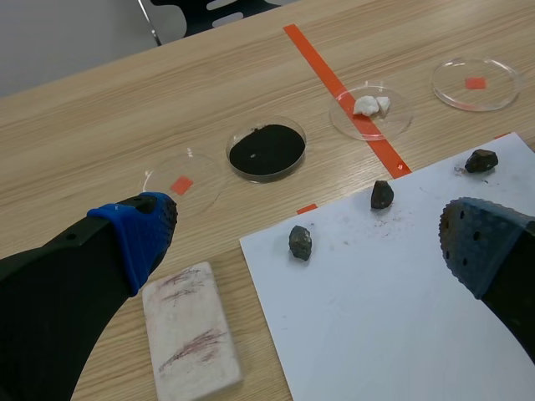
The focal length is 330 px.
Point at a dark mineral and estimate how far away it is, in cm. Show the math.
Location: (299, 236)
Edge pixels: (300, 226), (300, 258)
Span in pixels = 258 − 226 = 32 px
Actual span ≈ 2.7 cm
Depth = focal length × actual span / span in pixels = 330 × 2.7 / 32 = 27.8 cm
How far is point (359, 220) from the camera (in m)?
0.303
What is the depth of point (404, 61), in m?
0.418
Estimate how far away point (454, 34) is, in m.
0.433
